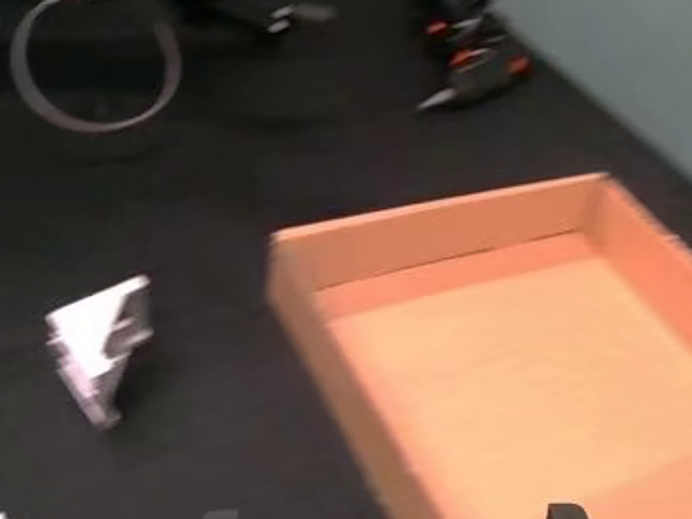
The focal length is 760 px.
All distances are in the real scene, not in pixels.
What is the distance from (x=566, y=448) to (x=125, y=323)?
19.8 cm

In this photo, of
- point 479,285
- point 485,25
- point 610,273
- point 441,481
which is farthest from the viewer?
point 485,25

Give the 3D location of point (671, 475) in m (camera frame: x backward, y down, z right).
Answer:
(-0.331, 0.095, 0.143)

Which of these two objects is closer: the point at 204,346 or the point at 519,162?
the point at 204,346

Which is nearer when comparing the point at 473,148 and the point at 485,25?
the point at 473,148

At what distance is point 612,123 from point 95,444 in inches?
17.02

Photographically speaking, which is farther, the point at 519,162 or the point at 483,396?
the point at 519,162

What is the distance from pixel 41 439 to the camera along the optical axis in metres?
0.292

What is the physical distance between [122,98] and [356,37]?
20.3cm

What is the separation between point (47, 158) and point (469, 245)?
0.238 meters

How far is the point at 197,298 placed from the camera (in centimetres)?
36.1

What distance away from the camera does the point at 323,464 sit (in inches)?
12.06

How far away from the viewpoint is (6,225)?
374 mm

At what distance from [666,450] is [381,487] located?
13.8 centimetres

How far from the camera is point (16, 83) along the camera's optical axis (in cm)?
46.4

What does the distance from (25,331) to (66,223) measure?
7.4 cm

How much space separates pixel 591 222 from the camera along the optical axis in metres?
0.441

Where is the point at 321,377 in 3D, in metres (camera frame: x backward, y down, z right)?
(-0.328, 0.051, -0.010)

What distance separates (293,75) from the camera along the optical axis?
531mm

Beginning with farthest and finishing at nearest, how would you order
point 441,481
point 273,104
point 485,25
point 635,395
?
point 485,25
point 273,104
point 635,395
point 441,481

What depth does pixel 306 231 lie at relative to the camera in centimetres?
35.0

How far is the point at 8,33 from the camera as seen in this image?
1.656ft

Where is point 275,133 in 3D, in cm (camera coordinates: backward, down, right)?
(-47.5, -7.9, -4.4)
